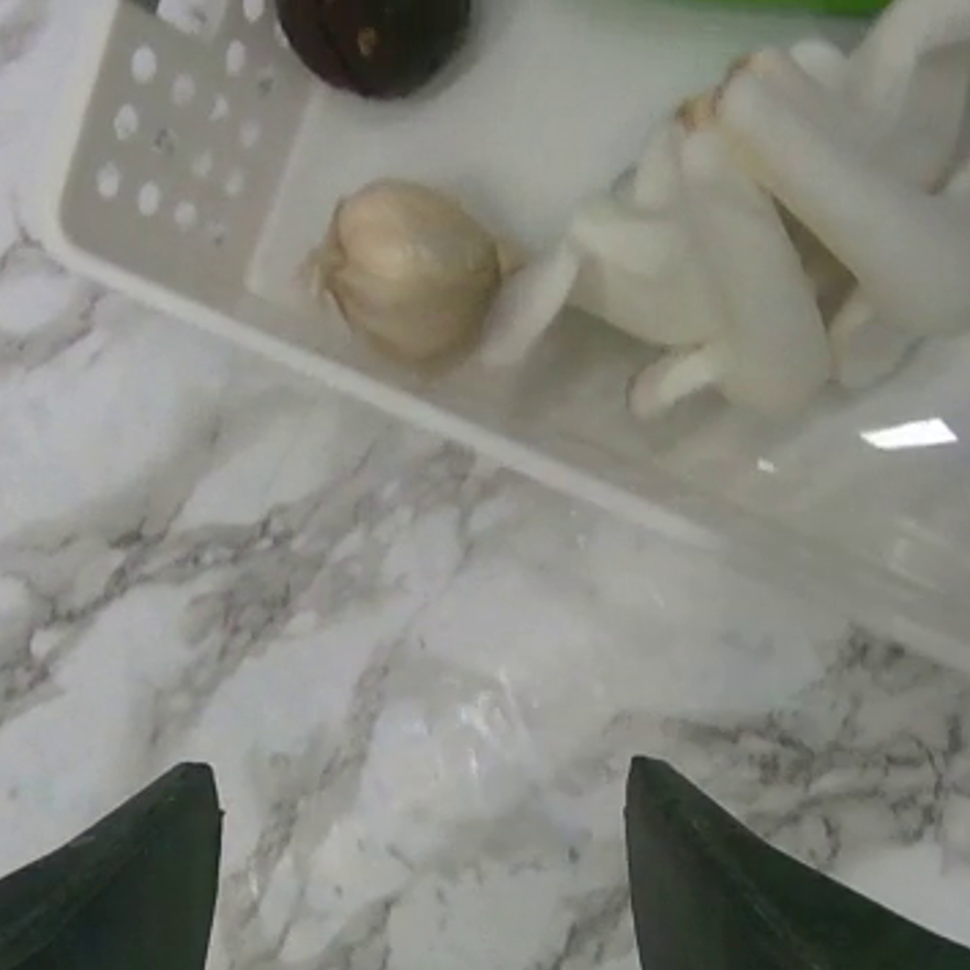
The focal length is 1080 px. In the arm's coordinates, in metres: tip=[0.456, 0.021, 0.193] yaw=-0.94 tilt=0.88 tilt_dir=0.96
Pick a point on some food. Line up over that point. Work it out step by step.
Food: pixel (381, 42)
Where the gripper would land: (658, 685)
Offset right in the picture ≈ -0.067 m
Offset up in the picture ≈ 0.176 m
Picture right, in the arm's axes = (cos(yaw), sin(yaw)) = (cos(-0.94), sin(-0.94)) = (0.590, -0.808)
Picture up, in the arm's axes = (-sin(yaw), cos(yaw)) = (0.808, 0.590)
Move = offset right · picture right + offset up · picture up = -0.067 · (0.590, -0.808) + 0.176 · (0.808, 0.590) = (0.103, 0.158) m
New position = tip + move = (0.456, 0.021) + (0.103, 0.158) = (0.559, 0.179) m
Distance to move = √(0.103² + 0.158²) = 0.189 m
Lined up before moving (within 0.02 m)? 0.189 ≥ 0.02, so no
